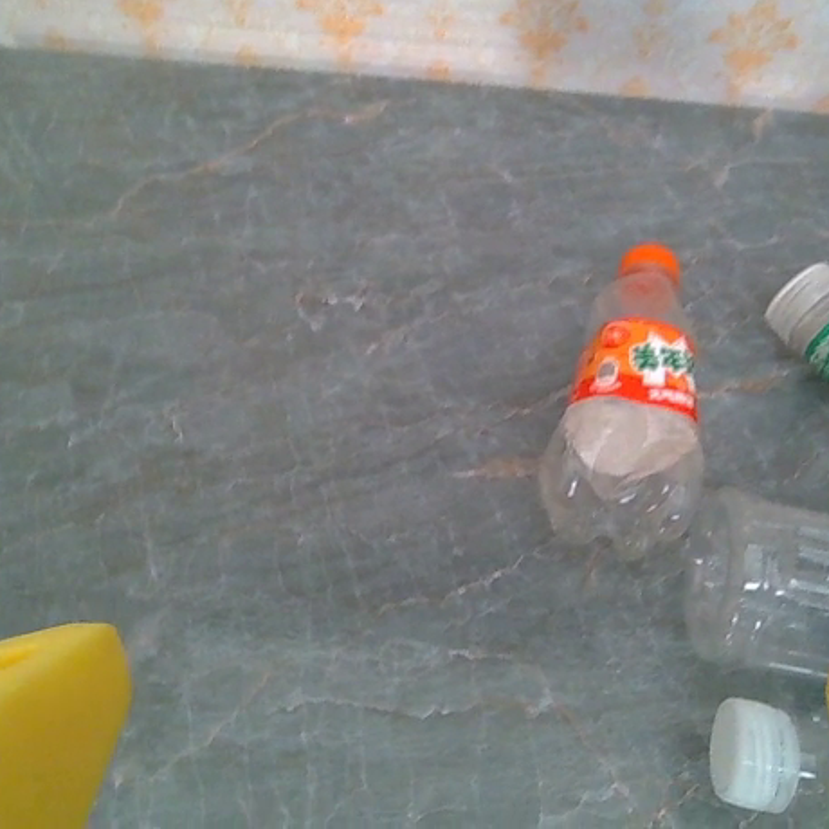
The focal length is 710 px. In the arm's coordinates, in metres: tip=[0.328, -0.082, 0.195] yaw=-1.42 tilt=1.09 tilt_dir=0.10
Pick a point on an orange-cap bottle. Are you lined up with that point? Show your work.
Orange-cap bottle: at (619, 476)
Where the gripper would land if lowered straight down: (437, 816)
Offset right in the picture ≈ 0.063 m
Offset up in the picture ≈ 0.106 m
Picture right, in the arm's axes = (cos(yaw), sin(yaw)) = (cos(-1.42), sin(-1.42)) = (0.150, -0.989)
Picture up, in the arm's axes = (-sin(yaw), cos(yaw)) = (0.989, 0.150)
Move = offset right × picture right + offset up × picture up = 0.063 × (0.150, -0.989) + 0.106 × (0.989, 0.150) = (0.114, -0.046) m
Target = tip + move = (0.328, -0.082) + (0.114, -0.046) = (0.442, -0.128) m
Length of the move = √(0.114² + (-0.046)²) = 0.123 m
Lined up (within 0.02 m)? 0.123 ≥ 0.02, so no
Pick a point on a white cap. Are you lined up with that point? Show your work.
White cap: at (756, 756)
Where the gripper would land if lowered straight down: (437, 816)
Offset right in the picture ≈ 0.097 m
Offset up in the picture ≈ 0.014 m
Picture right, in the arm's axes = (cos(yaw), sin(yaw)) = (cos(-1.42), sin(-1.42)) = (0.150, -0.989)
Picture up, in the arm's axes = (-sin(yaw), cos(yaw)) = (0.989, 0.150)
Move = offset right × picture right + offset up × picture up = 0.097 × (0.150, -0.989) + 0.014 × (0.989, 0.150) = (0.028, -0.094) m
Target = tip + move = (0.328, -0.082) + (0.028, -0.094) = (0.356, -0.176) m
Length of the move = √(0.028² + (-0.094)²) = 0.098 m
Lined up (within 0.02 m)? 0.098 ≥ 0.02, so no
